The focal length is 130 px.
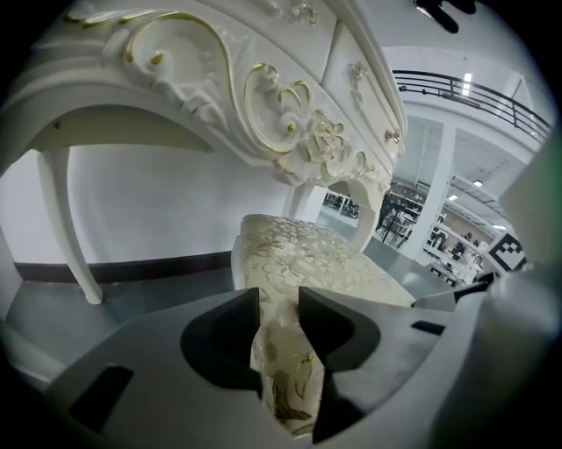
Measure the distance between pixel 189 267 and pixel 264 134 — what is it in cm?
73.3

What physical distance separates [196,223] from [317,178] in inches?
22.76

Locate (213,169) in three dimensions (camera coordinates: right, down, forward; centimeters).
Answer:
(-25.8, -21.3, 45.2)

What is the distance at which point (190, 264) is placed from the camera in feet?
1.888

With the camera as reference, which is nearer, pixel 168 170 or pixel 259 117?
pixel 259 117

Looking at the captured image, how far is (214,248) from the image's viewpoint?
0.643 m

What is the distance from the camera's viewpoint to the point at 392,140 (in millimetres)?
211

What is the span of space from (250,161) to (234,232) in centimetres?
63.9

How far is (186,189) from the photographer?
429mm

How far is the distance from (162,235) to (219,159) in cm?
39.9

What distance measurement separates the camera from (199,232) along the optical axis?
55.7 cm

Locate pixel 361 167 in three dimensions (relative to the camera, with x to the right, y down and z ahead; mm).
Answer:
(116, -83, 166)

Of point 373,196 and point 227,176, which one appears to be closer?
point 373,196

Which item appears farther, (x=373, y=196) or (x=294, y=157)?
(x=373, y=196)

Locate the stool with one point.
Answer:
(307, 259)

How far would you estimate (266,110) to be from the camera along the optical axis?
6.3 centimetres

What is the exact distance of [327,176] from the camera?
127 millimetres

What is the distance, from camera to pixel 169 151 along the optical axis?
32.7cm
